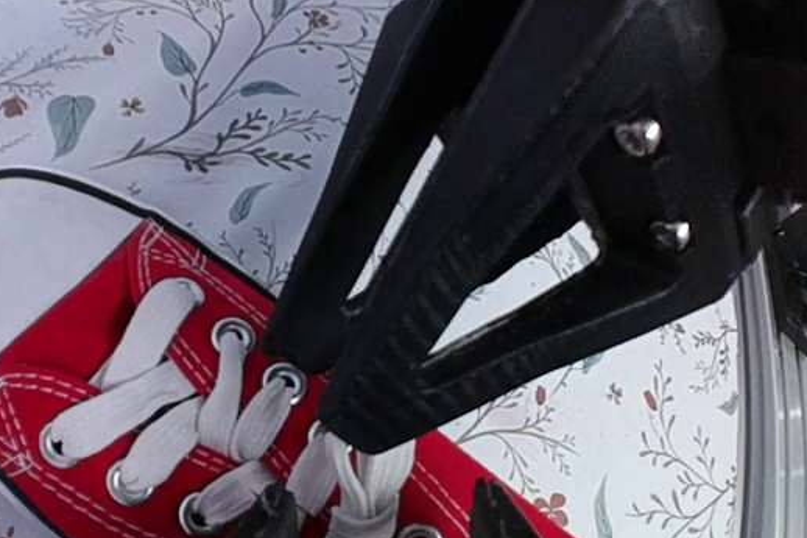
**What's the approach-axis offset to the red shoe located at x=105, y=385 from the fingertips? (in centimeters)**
1.3 cm

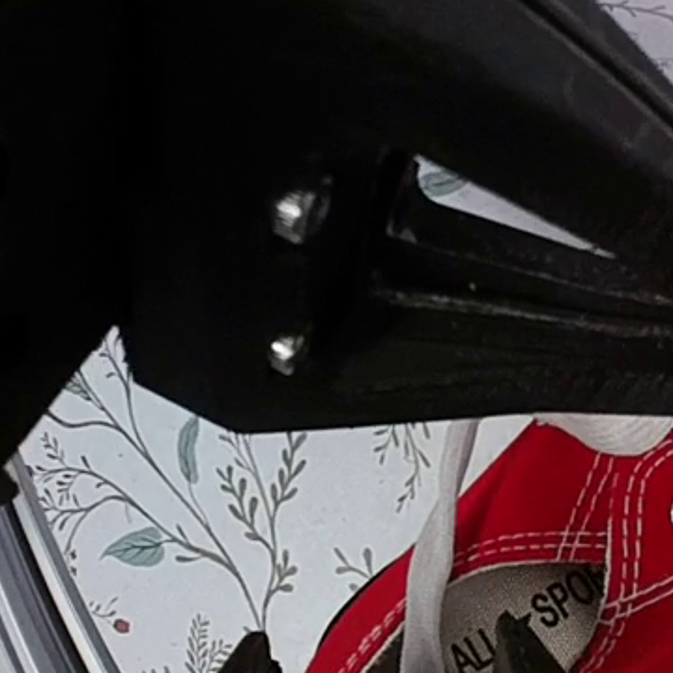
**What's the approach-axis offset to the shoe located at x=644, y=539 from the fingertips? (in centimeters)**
1.2 cm

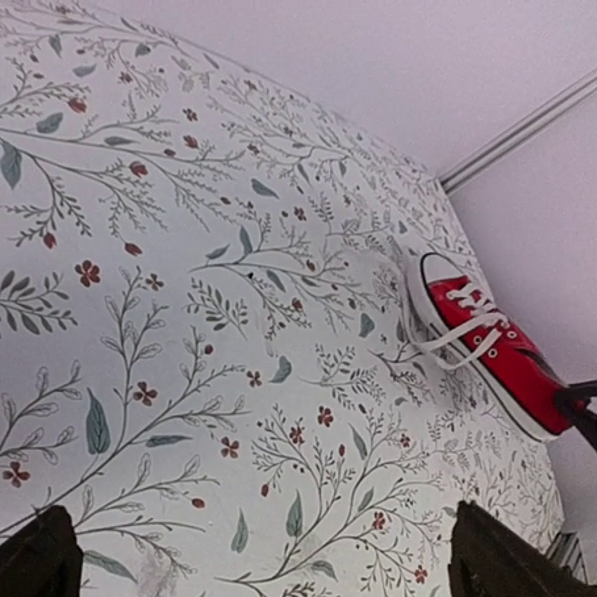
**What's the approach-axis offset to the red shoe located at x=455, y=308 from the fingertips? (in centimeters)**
33.0 cm

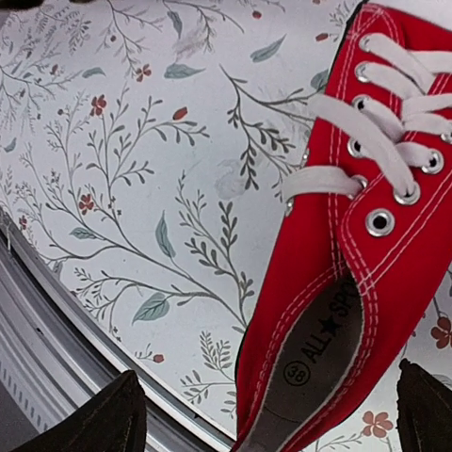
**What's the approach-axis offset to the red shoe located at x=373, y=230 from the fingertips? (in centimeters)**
2.8 cm

